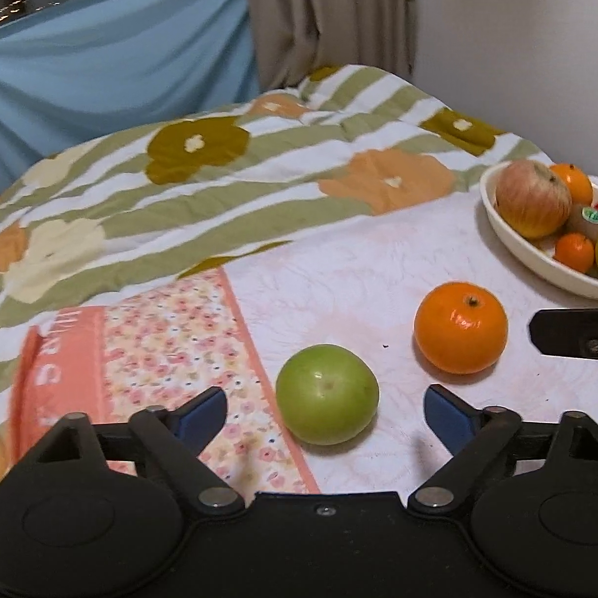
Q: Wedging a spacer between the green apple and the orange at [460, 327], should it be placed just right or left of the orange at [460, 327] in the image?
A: Left
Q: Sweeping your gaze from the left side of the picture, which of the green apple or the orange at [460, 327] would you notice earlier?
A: The green apple
